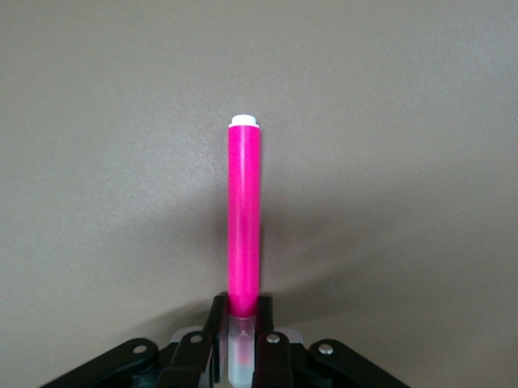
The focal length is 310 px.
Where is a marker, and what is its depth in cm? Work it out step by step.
Pixel: (244, 129)
Opposite edges: (228, 251), (258, 251)
Apparent size = 258 − 228 = 30 px
Physical size ≈ 1.4 cm
Depth = focal length × physical size ÷ apparent size = 310 × 1.4 ÷ 30 = 14.5 cm
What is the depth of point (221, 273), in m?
0.157
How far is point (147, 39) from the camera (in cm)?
15.2
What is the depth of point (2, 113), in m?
0.151
